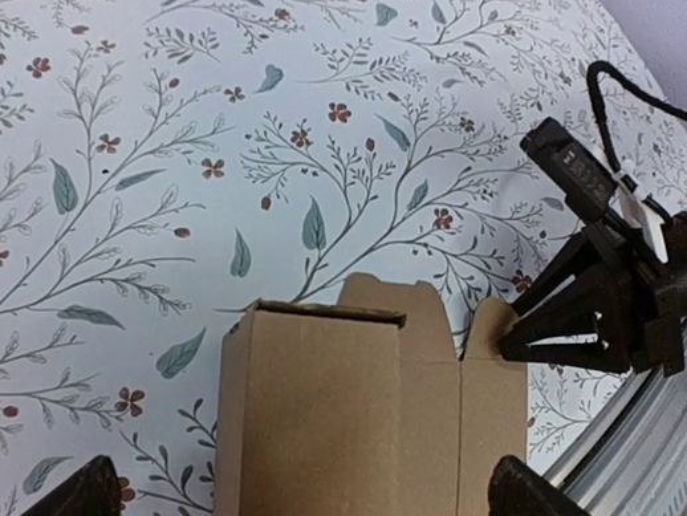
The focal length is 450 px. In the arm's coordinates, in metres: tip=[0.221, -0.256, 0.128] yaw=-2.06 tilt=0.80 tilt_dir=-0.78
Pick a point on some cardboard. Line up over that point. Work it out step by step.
Cardboard: at (362, 438)
Where the gripper would land: (274, 470)
Offset right in the picture ≈ 0.027 m
Offset up in the picture ≈ 0.009 m
Picture right, in the arm's axes = (cos(yaw), sin(yaw)) = (cos(-2.06), sin(-2.06)) = (-0.470, -0.883)
Picture up, in the arm's axes = (-sin(yaw), cos(yaw)) = (0.883, -0.470)
Move = offset right × picture right + offset up × picture up = 0.027 × (-0.470, -0.883) + 0.009 × (0.883, -0.470) = (-0.005, -0.028) m
New position = tip + move = (0.221, -0.256) + (-0.005, -0.028) = (0.216, -0.284) m
Distance to move = √((-0.005)² + (-0.028)²) = 0.028 m
Lined up to begin with (within 0.02 m)? 0.028 ≥ 0.02, so no
